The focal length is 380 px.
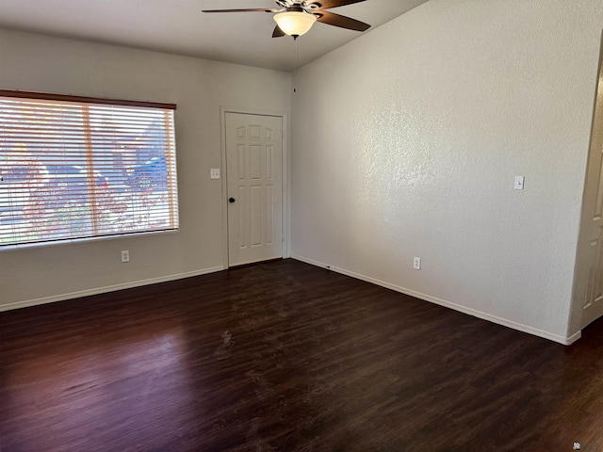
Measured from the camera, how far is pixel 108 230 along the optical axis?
3.99 m

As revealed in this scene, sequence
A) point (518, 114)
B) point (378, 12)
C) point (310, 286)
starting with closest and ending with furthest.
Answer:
1. point (518, 114)
2. point (378, 12)
3. point (310, 286)

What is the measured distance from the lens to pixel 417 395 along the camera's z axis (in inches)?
89.0

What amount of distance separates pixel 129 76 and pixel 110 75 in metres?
0.18

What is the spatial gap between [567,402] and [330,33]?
3722 millimetres

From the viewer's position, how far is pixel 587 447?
1.84 m

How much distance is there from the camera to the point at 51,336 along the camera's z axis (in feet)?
9.95

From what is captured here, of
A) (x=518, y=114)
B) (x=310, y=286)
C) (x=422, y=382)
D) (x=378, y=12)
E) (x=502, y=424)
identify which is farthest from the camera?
(x=310, y=286)

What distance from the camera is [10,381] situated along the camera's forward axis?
7.87 ft

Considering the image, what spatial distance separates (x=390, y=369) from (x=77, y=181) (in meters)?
3.32

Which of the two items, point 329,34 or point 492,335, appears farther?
point 329,34

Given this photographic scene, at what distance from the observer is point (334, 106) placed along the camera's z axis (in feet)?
15.1

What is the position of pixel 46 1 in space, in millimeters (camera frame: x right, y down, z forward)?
(-1933, -1704, 2893)

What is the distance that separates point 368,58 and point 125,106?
2.61 m

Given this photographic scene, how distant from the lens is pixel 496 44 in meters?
3.06

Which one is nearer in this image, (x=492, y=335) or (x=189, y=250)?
(x=492, y=335)

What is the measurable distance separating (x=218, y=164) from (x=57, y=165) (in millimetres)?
1684

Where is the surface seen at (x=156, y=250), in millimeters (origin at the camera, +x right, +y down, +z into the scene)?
(-1646, 273, 4340)

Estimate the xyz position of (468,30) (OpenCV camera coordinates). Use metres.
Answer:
(1.41, -1.65, 3.23)

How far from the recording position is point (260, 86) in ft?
16.2

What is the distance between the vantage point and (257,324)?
327 centimetres

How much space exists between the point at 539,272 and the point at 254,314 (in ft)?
7.81

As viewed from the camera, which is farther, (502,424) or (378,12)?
(378,12)
